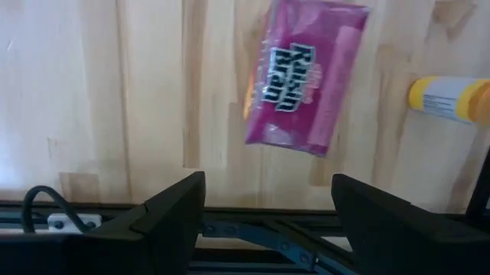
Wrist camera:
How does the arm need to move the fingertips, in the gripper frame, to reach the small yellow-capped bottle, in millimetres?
148 mm right / 20 mm up / 96 mm forward.
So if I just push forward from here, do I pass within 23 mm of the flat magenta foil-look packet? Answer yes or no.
No.
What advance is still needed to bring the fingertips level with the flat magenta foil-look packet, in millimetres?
16 mm.
